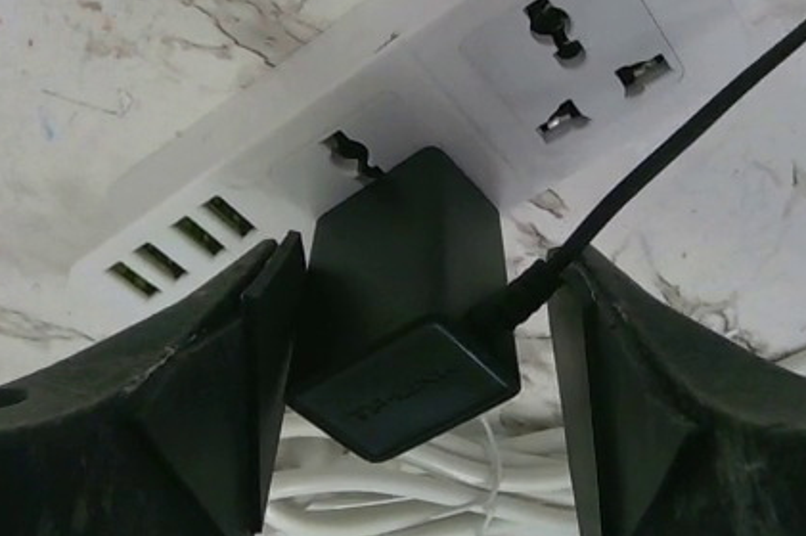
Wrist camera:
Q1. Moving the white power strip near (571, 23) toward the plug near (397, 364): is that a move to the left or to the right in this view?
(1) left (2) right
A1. 1

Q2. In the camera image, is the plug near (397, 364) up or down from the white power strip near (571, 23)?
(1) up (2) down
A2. 2

